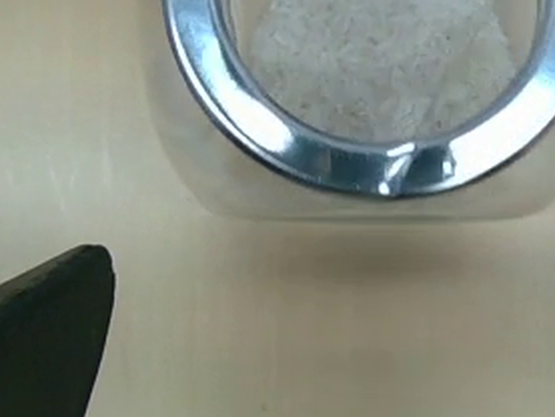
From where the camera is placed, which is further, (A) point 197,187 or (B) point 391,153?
(A) point 197,187

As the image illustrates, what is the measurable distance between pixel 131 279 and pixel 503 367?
107 mm

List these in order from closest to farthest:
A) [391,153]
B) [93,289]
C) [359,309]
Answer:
[391,153] → [93,289] → [359,309]

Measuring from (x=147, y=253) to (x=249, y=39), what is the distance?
0.066 meters

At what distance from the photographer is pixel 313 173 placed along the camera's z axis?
0.120 meters

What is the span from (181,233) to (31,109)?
5.5 cm

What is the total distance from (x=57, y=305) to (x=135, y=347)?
0.101 meters

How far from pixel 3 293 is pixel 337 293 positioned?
0.117 m

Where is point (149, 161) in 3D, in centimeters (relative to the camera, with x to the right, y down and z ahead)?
(-3.5, -1.3, 22.7)

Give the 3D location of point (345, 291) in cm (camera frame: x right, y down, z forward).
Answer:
(1.9, 2.3, 22.3)

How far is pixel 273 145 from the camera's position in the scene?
0.396 feet

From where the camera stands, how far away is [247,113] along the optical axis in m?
0.121

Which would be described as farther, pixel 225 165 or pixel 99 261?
pixel 225 165

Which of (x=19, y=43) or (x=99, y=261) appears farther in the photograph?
(x=19, y=43)

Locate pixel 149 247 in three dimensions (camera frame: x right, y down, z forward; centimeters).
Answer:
(-3.5, 1.1, 22.7)

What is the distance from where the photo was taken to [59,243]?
0.753 feet

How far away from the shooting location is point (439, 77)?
21.9 cm

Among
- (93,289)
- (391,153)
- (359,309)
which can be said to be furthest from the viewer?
(359,309)

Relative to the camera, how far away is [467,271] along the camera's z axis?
22.1cm

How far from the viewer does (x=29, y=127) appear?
22.9cm

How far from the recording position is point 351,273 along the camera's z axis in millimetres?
223

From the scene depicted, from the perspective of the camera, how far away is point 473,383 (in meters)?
0.221

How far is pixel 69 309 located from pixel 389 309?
110 mm
